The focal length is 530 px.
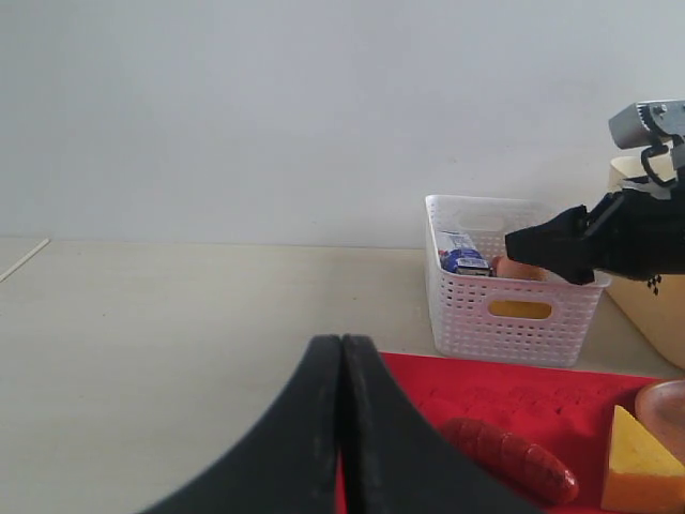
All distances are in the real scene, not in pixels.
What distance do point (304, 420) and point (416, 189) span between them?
0.60 m

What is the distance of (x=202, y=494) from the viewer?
60 millimetres

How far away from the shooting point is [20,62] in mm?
615

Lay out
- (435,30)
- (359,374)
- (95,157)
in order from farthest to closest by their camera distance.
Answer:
(95,157) > (435,30) > (359,374)

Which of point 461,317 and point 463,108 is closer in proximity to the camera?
point 461,317

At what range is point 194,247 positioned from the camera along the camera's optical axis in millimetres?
693

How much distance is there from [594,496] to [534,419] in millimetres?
71

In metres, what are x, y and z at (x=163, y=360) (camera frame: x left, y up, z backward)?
(0.160, -0.115, -0.478)

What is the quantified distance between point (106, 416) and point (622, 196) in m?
0.41

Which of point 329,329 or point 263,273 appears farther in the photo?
point 263,273

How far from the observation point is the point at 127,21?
23.24 inches

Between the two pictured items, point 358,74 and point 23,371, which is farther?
point 358,74

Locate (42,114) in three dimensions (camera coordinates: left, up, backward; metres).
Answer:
(0.359, 0.144, -0.641)

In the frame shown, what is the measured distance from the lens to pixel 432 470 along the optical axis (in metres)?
0.07

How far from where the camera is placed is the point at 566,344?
468 mm

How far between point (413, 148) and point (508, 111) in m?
0.12

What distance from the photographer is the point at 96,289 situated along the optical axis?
0.59 metres

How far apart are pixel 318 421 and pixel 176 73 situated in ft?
1.98

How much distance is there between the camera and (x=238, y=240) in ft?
2.32

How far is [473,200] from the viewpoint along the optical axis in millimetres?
629

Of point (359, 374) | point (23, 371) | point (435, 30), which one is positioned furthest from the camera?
point (435, 30)

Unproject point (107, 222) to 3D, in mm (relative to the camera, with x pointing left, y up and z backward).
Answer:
(309, 15, -703)

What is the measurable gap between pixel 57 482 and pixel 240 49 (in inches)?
17.81
